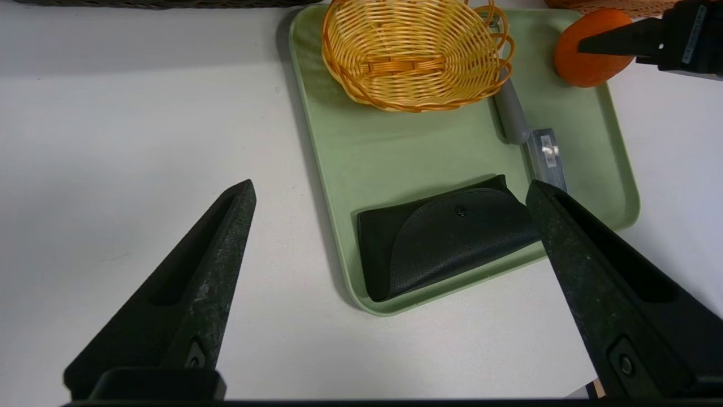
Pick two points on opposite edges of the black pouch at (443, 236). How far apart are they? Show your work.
True span ≈ 6.5 cm
Edges: (430, 198), (456, 274)
Span in the image = √((456 - 430)² + (274 - 198)²) = 80 px
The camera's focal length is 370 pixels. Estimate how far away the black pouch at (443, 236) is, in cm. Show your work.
Distance from the camera = focal length × true span / span in the image = 370 × 6.5 / 80 = 30.1 cm
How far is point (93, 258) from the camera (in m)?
0.239
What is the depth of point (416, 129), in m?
0.339
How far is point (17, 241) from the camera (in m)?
0.227
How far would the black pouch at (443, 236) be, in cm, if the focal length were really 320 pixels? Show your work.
Distance from the camera = focal length × true span / span in the image = 320 × 6.5 / 80 = 26.0 cm
